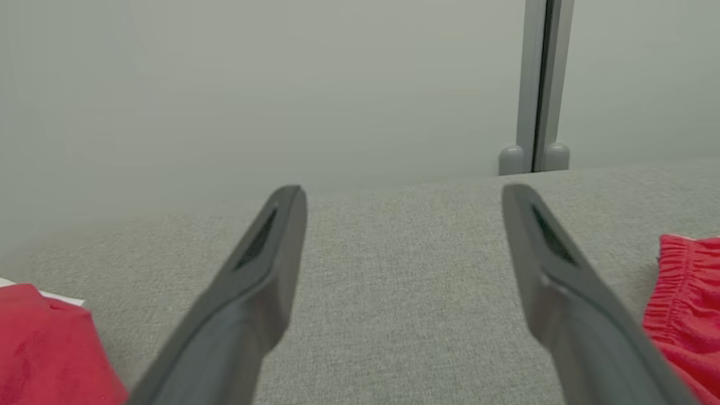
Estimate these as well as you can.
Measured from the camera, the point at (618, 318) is 2.7 in away.
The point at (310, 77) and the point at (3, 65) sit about 15.9 in from each other.
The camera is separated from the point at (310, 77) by 27.5 in.
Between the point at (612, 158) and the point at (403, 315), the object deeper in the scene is the point at (612, 158).
